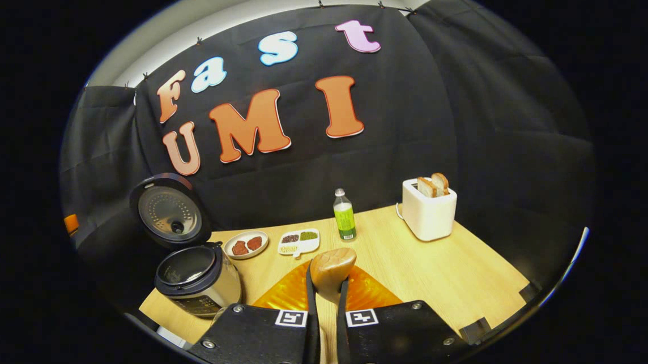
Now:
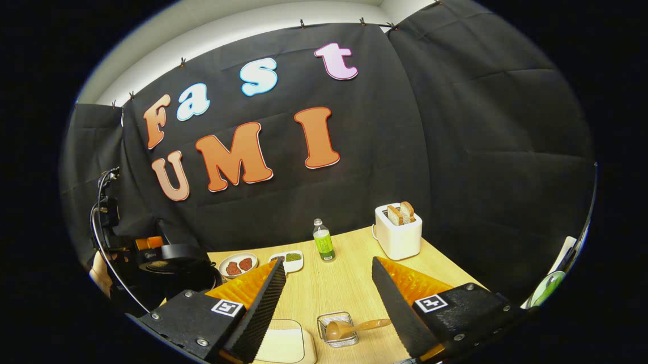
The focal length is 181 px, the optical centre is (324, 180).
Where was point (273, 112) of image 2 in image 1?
[293, 80]
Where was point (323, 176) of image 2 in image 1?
[345, 147]
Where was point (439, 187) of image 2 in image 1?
[466, 167]
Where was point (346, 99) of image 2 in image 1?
[369, 71]
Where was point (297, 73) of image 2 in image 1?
[317, 45]
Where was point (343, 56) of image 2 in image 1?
[365, 32]
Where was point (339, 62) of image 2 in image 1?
[361, 37]
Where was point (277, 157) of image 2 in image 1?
[296, 125]
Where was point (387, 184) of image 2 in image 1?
[413, 160]
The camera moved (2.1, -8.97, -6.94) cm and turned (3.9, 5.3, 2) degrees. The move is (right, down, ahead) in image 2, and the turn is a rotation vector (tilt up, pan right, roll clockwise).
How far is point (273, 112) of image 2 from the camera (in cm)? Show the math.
Same point in image 1: (293, 80)
Lens distortion: too large to triangulate
Estimated depth ≈ 77.0 cm
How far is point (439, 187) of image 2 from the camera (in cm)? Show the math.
Same point in image 1: (466, 167)
Lens distortion: too large to triangulate
Estimated depth ≈ 84.1 cm
